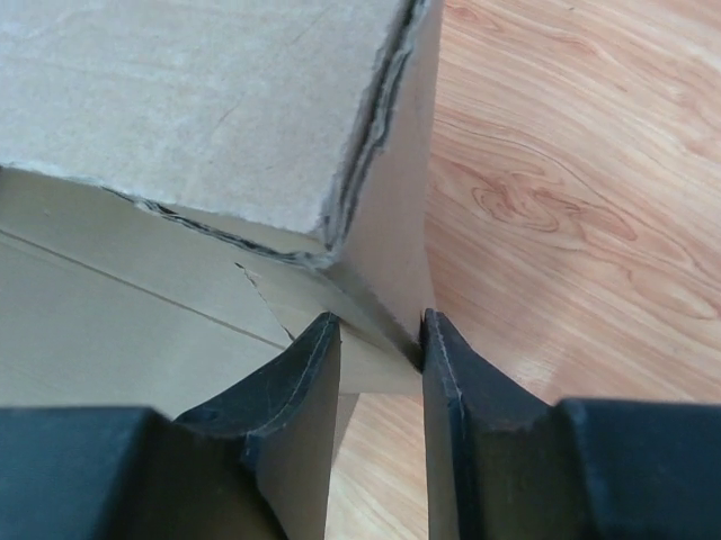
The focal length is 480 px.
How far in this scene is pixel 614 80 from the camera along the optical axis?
0.793 ft

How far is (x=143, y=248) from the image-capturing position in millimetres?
272

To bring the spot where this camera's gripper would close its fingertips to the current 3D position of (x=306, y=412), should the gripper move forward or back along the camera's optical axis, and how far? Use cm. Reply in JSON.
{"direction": "back", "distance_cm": 6.7}

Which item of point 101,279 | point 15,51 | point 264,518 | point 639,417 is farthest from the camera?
point 101,279

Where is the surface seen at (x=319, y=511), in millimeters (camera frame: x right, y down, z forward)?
(-8, 50, 101)

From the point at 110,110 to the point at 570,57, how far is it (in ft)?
0.79

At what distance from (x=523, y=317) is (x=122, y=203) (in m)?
0.23

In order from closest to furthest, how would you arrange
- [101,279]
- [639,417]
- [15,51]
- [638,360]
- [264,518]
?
[639,417]
[264,518]
[15,51]
[638,360]
[101,279]

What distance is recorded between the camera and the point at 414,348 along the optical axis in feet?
0.46

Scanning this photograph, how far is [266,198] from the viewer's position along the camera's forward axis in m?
0.07

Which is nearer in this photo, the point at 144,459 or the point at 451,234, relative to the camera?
the point at 144,459

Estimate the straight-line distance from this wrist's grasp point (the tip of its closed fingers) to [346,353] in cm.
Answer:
2.3

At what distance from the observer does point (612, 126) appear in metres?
0.24

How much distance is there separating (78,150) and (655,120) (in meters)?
0.26

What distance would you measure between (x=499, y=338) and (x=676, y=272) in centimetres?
9.1

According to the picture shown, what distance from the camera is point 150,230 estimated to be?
0.27 m

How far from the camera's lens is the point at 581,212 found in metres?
0.24

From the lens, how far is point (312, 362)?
0.10 m

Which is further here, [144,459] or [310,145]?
[310,145]

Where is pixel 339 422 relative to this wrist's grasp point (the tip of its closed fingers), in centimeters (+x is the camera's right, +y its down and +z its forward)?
(-1.0, 6.0, 9.5)

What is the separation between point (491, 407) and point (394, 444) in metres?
0.18

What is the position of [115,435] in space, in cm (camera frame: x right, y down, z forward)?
(-1.7, 1.1, 3.4)

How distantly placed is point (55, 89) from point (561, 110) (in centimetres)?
23.0

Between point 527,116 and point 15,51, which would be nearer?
point 15,51

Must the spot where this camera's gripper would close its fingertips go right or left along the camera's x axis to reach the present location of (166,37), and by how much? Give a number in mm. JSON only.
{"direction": "left", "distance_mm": 33}

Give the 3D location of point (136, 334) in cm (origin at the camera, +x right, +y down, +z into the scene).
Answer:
(-12.2, 3.5, 26.7)

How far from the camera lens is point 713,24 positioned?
237 millimetres
